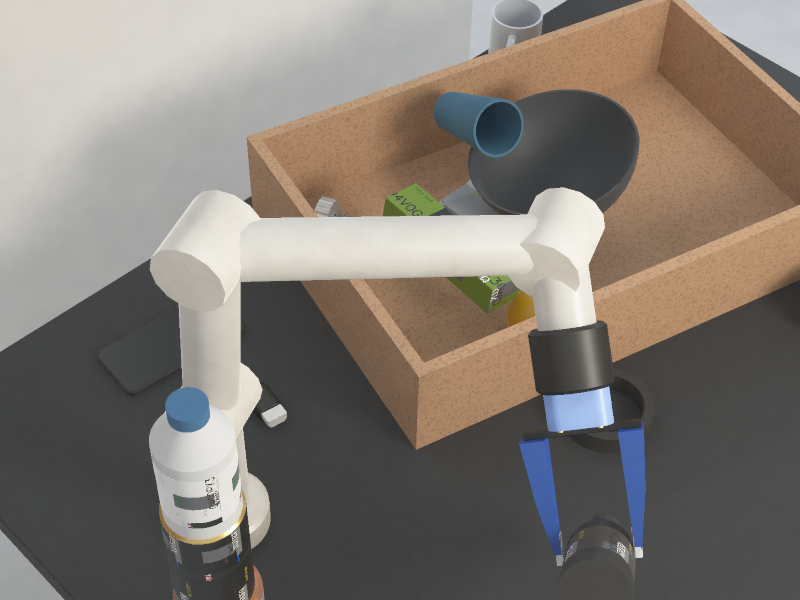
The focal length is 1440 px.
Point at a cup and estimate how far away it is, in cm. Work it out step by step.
Location: (491, 124)
Opposite edges: (474, 147), (482, 96)
Apparent size = sqrt((482 - 474)^2 + (147 - 96)^2) = 52 px
Real size ≈ 5.9 cm
Depth = focal length * real size / apparent size = 1440 * 5.9 / 52 = 163.4 cm
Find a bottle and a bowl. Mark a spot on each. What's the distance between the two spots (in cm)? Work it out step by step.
Bottle: pixel (196, 466), depth ≈ 100.3 cm
Bowl: pixel (561, 152), depth ≈ 172.4 cm
Offset across the image ≈ 44.6 cm
Depth offset = 172.4 - 100.3 = 72.1 cm
Distance = sqrt(offset across the image^2 + depth offset^2) = sqrt(44.6^2 + 72.1^2) = 84.8 cm
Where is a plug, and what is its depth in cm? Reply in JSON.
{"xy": [269, 407], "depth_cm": 151.0}
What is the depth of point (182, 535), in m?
1.07
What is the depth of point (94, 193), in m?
1.96
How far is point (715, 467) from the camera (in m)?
1.49
